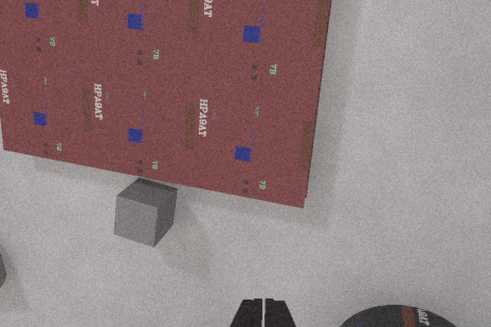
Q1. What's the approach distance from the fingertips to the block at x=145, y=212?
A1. Roughly 12.4 centimeters ahead of the tips.

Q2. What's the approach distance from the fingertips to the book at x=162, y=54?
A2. Roughly 11.5 centimeters ahead of the tips.

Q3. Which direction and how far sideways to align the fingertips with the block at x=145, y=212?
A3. Probably 6.7 centimeters to the left.

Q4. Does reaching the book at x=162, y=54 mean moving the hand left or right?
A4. From what I can see, left.

